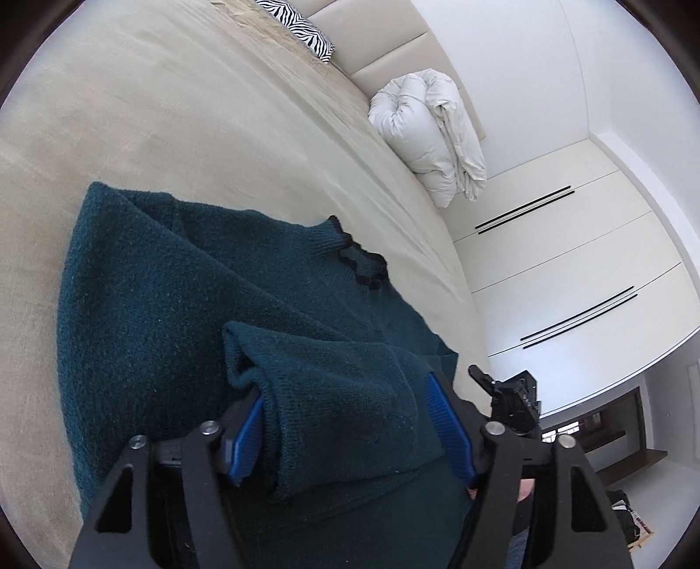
Relative to the camera, is the beige bed located at <197, 131> farther off than the white duvet located at <432, 135>? no
is the spot at pixel <525, 144> further away than 90 centimeters from cam yes
camera to the spot at pixel <528, 287> distance pls
(Unit: cm) Round it. 160
